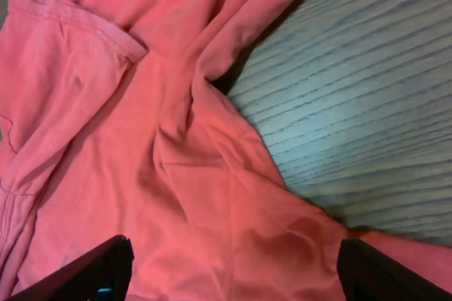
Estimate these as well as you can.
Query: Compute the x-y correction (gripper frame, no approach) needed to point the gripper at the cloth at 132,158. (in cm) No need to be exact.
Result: 10 cm to the left, then 4 cm down
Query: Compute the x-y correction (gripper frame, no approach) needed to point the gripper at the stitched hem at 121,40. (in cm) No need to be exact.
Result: 11 cm to the left, then 6 cm up
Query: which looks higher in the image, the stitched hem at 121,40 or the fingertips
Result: the stitched hem at 121,40
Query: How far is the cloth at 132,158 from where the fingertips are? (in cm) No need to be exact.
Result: about 19 cm
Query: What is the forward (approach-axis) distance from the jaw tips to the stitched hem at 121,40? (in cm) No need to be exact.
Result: about 20 cm
